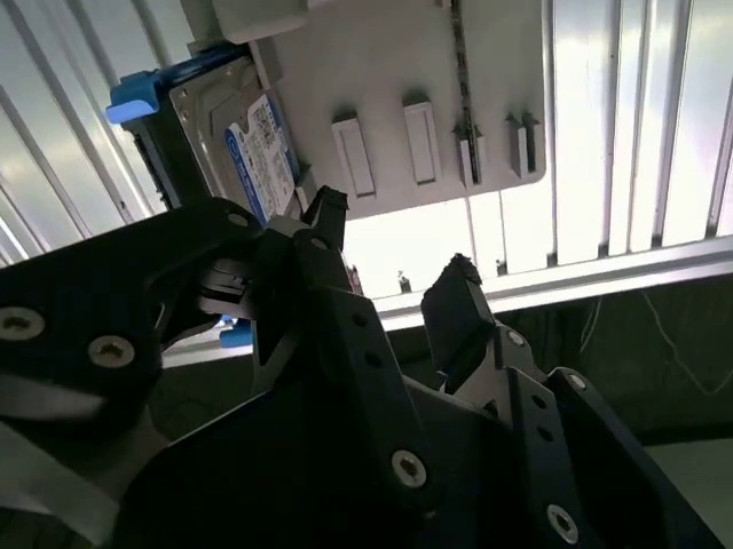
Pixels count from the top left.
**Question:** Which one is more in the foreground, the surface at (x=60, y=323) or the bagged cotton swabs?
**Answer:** I can't find the bagged cotton swabs in this picture.

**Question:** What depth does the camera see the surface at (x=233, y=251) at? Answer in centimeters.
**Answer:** 9.8 cm

